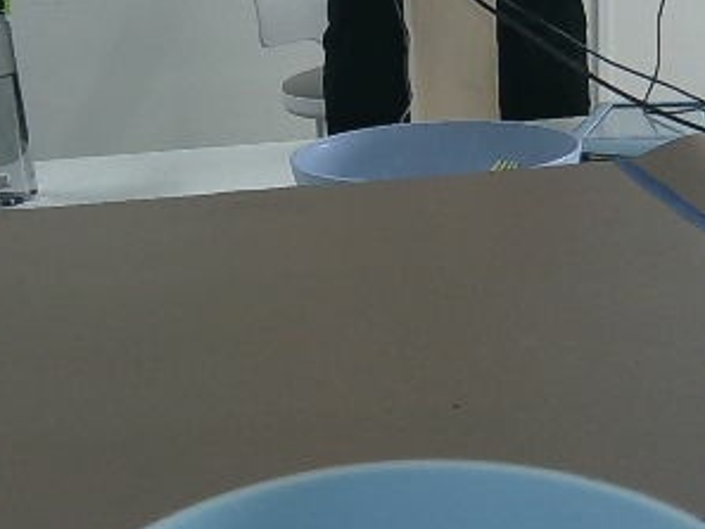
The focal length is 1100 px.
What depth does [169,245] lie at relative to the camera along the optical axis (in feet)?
1.804

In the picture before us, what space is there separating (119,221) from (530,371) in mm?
300

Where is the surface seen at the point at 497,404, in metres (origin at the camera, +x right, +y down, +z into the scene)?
(0.046, 0.045, 0.352)

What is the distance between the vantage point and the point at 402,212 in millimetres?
582

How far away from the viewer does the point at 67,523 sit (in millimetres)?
300

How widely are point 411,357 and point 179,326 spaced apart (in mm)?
103

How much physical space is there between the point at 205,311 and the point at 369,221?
0.138m

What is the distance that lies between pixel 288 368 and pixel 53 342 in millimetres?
104

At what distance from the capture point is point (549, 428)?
33.3 centimetres

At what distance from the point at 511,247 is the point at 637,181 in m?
0.134

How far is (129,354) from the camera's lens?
0.415 metres

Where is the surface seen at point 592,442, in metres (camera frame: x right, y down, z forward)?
(0.070, 0.052, 0.323)

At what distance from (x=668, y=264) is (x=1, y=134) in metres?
0.783

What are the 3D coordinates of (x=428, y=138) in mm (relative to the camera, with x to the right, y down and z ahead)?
(57, -95, 836)

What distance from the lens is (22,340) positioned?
0.437m

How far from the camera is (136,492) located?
31.5cm

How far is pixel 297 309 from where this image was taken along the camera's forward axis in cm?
45.0

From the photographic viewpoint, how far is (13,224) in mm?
612
